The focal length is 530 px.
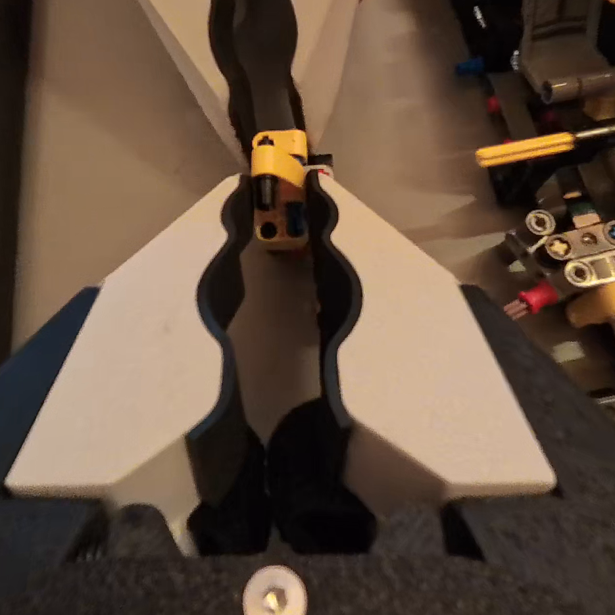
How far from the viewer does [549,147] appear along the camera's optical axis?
13.2 cm

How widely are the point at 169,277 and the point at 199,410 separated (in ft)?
0.100

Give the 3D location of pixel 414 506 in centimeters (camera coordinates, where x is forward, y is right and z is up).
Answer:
(6.9, 1.3, -2.3)

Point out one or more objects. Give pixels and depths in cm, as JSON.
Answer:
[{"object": "sub-assembly", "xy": [277, 193], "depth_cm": 13.8}]

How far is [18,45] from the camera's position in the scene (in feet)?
0.579

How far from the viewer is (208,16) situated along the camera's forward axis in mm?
131

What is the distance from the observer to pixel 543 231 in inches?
5.60

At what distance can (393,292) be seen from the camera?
9.5 centimetres

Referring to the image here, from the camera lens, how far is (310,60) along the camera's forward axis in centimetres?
13.4

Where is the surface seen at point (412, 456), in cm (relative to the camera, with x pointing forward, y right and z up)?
(7.0, 1.3, -1.8)

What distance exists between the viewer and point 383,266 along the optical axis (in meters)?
0.100

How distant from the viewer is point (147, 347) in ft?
0.272
